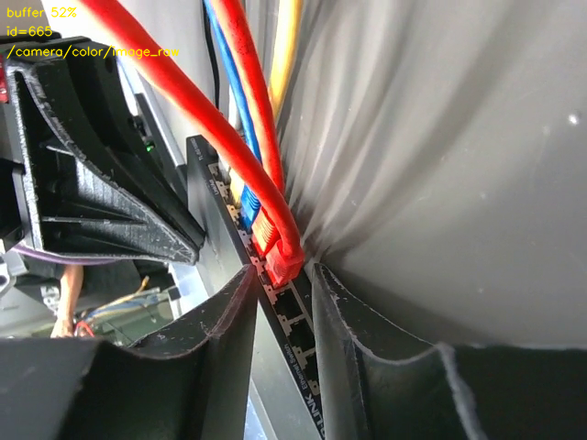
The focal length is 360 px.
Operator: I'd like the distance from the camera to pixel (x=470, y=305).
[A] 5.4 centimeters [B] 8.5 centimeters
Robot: [B] 8.5 centimeters
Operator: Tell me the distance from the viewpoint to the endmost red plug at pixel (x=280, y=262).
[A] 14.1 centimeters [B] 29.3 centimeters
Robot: [A] 14.1 centimeters
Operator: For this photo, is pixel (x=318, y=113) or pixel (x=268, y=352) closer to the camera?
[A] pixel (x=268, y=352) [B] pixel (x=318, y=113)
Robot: [B] pixel (x=318, y=113)
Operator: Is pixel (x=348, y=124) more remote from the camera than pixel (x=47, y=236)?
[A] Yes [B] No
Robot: [B] No
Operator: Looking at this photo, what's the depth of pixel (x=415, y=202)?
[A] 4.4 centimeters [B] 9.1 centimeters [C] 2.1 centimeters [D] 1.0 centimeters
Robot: [B] 9.1 centimeters
